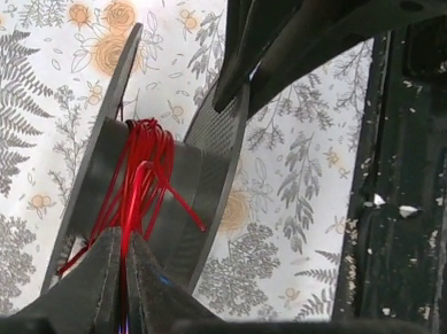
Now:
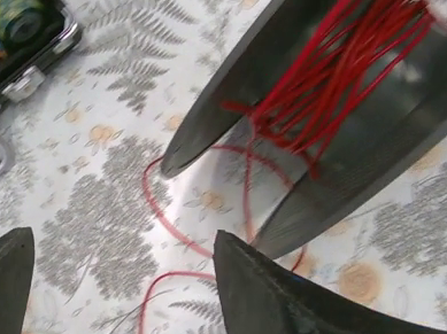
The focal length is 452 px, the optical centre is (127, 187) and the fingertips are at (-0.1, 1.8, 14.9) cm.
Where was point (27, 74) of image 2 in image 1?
out of view
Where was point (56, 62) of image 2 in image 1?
out of view
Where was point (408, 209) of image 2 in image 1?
[227, 261]
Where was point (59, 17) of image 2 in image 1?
out of view
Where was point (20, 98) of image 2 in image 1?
out of view
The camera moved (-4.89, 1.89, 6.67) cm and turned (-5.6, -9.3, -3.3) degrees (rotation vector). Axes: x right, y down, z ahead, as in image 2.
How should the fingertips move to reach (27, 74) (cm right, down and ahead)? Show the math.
In image 1: out of view, so can't triangulate
Depth ≈ 31.8 cm
Right of the camera = (x - centre x) * depth / focal length = (27 - 127) * 31.8 / 452 = -7.0 cm
Down from the camera = (y - centre y) * depth / focal length = (74 - 187) * 31.8 / 452 = -8.0 cm
Offset = (right, down, depth) - fingertips = (-7.0, -8.0, 31.8) - (-0.1, 1.8, 14.9) = (-6.9, -9.8, 16.9) cm
Between the fingers? no
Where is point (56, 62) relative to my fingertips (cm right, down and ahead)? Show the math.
In image 1: out of view, so can't triangulate
Depth ≈ 34.5 cm
Right of the camera = (x - centre x) * depth / focal length = (56 - 127) * 34.5 / 452 = -5.4 cm
Down from the camera = (y - centre y) * depth / focal length = (62 - 187) * 34.5 / 452 = -9.5 cm
Offset = (right, down, depth) - fingertips = (-5.4, -9.5, 34.5) - (-0.1, 1.8, 14.9) = (-5.3, -11.3, 19.6) cm
Between the fingers? no
